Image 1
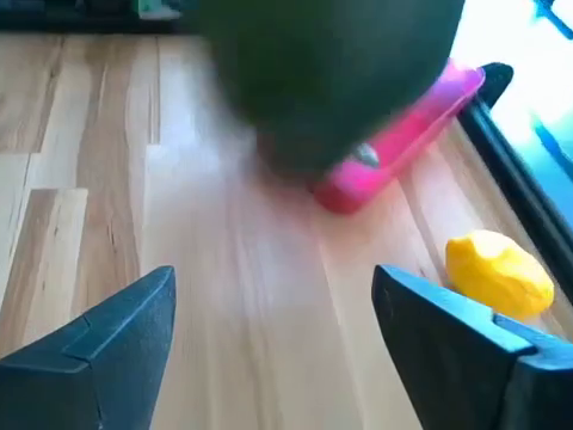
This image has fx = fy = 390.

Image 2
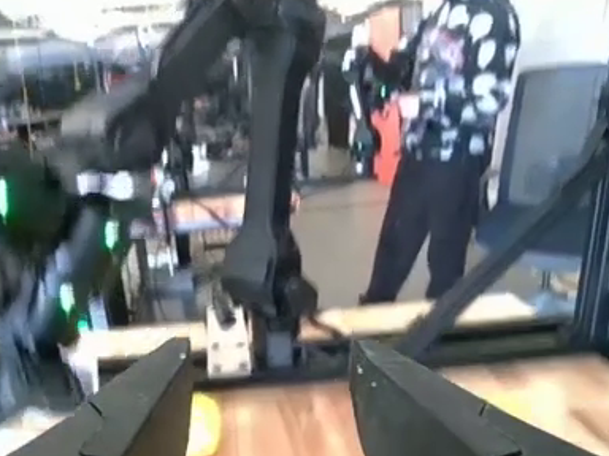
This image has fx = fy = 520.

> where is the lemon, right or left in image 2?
left
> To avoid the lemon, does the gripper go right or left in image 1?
left
